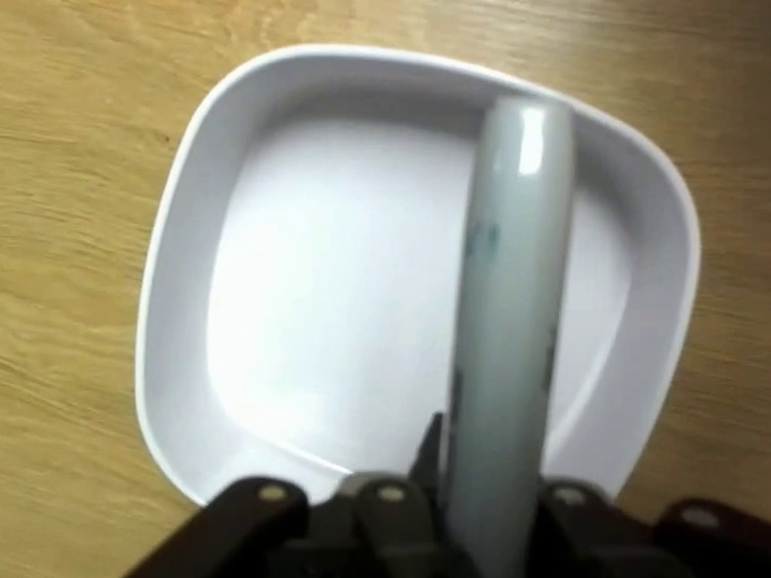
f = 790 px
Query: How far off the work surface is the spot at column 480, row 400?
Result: 20.2 cm
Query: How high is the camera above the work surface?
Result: 31.8 cm
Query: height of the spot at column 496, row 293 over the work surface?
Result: 20.2 cm
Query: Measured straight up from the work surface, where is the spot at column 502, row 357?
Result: 20.3 cm
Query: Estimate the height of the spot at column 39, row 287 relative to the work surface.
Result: 0.0 cm
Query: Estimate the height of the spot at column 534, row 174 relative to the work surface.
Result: 20.0 cm
